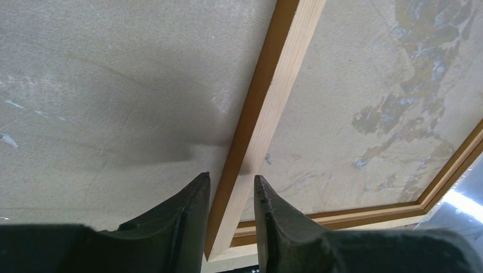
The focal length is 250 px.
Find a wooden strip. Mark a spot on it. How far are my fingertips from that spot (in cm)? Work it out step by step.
Where the fingertips would meet: pixel (232, 179), depth ≈ 14.8 cm
Wooden strip: pixel (295, 16), depth ≈ 11.7 cm
Forward = object depth - fingertip depth = 11.7 - 14.8 = -3.1 cm
Right of the fingertips ≈ 3.2 cm
Down from the fingertips ≈ -8.3 cm
Distance = sqrt(forward^2 + right^2 + down^2) = sqrt((-3.1)^2 + 3.2^2 + (-8.3)^2) = 9.4 cm
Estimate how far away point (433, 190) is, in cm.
32.7
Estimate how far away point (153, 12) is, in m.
0.11
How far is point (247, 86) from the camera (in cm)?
14.7
